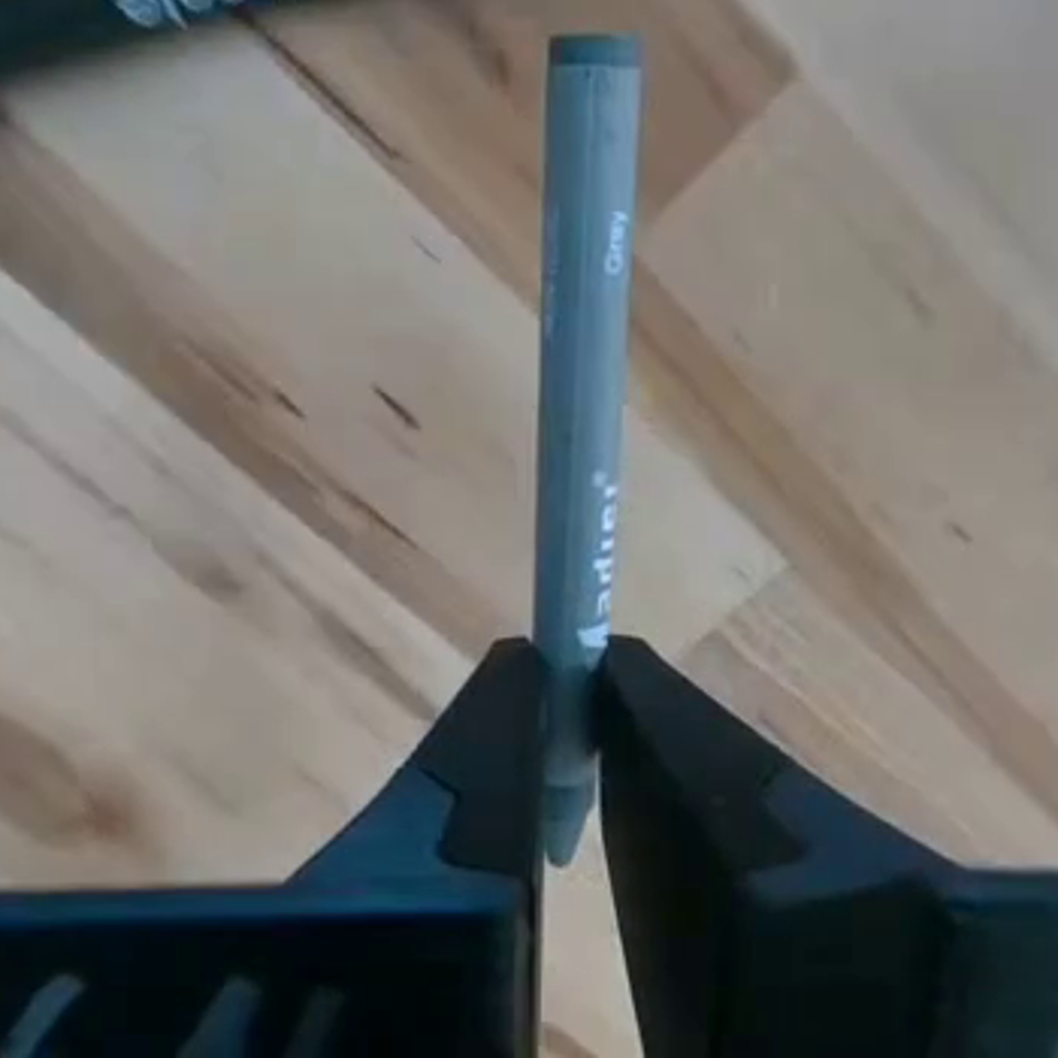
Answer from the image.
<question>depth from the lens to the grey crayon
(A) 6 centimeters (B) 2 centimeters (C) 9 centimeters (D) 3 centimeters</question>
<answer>C</answer>
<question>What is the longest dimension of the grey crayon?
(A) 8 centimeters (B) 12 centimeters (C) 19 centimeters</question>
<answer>A</answer>
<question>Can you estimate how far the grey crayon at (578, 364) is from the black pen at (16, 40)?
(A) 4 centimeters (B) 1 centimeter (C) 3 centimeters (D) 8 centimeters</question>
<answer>D</answer>
